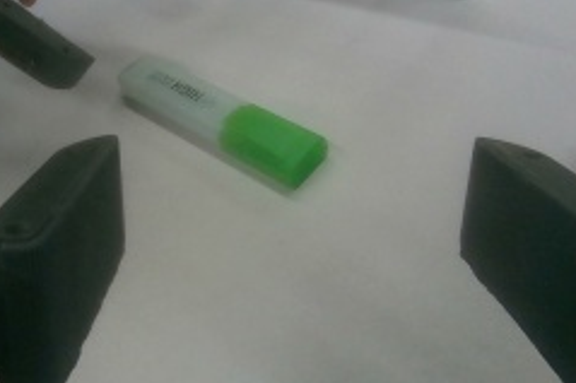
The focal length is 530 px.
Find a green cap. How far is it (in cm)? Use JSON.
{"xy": [283, 150], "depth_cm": 20.4}
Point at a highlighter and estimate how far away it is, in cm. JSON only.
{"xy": [225, 124], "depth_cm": 22.2}
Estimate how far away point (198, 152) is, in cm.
23.4
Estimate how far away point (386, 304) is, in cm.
16.5
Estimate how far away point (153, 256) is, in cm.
20.1
